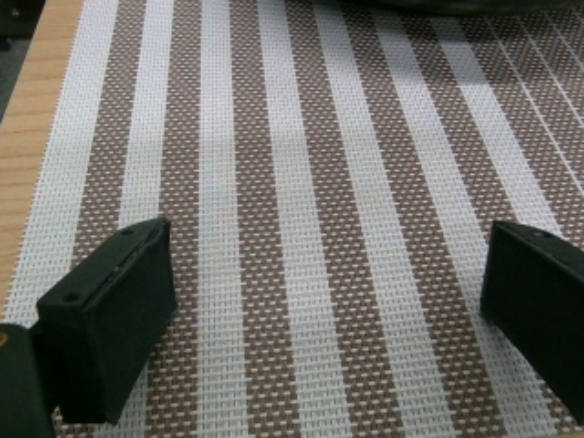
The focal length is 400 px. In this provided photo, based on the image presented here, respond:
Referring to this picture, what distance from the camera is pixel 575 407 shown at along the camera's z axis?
0.214 feet

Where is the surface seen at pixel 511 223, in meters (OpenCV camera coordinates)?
(0.046, 0.001, 0.083)

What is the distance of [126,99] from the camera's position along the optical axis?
135 mm

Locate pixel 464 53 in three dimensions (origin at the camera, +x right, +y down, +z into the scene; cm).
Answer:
(6.5, -6.2, 14.7)

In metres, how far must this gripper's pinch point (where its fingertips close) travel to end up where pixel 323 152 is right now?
0.030

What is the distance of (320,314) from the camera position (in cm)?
9.9

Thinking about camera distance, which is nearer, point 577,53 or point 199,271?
point 199,271

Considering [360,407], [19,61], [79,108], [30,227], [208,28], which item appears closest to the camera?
[360,407]

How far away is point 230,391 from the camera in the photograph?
9.0cm

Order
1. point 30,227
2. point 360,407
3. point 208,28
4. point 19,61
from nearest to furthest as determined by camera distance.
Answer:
point 360,407, point 30,227, point 208,28, point 19,61

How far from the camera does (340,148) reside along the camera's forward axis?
0.125 meters

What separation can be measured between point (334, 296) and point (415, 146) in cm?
5.7

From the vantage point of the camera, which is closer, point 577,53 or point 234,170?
point 234,170

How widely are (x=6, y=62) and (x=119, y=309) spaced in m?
1.315

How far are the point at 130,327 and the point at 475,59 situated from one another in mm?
146

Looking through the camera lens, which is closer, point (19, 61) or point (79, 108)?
point (79, 108)

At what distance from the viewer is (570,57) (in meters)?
0.147

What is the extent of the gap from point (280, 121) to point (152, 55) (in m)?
0.057

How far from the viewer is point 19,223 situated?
0.366ft

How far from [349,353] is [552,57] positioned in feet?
0.444

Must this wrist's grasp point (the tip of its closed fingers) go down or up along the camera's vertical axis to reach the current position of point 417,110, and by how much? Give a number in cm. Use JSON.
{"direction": "up", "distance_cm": 4.4}

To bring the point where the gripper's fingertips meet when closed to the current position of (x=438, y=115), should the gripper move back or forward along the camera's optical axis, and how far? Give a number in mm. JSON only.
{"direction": "forward", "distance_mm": 18}

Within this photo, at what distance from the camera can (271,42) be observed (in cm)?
14.9

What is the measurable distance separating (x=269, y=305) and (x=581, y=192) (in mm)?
99

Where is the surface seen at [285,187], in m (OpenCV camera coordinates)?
(-0.002, -0.009, 0.118)

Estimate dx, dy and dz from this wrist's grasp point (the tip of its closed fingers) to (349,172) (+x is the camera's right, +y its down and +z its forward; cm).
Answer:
(0.7, -2.2, 0.7)

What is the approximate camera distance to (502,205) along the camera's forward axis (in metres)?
0.115
